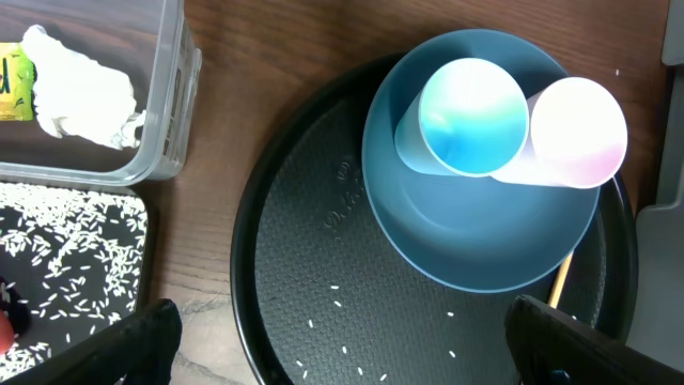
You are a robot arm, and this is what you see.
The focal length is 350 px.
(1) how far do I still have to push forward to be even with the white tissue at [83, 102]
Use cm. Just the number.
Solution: 16.6
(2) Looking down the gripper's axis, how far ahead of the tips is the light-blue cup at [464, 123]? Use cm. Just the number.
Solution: 19.1
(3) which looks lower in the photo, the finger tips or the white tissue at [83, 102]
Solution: the finger tips
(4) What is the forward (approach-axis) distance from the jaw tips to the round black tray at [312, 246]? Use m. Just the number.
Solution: 0.164
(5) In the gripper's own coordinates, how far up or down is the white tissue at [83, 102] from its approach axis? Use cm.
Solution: 2.5 up
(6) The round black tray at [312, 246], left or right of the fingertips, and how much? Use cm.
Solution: 2.6 left
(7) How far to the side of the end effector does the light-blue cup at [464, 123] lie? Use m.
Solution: 0.092 right
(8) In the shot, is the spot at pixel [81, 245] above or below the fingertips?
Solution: above
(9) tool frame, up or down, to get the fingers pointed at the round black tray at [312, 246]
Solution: down
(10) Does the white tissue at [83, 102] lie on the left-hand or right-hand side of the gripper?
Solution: left
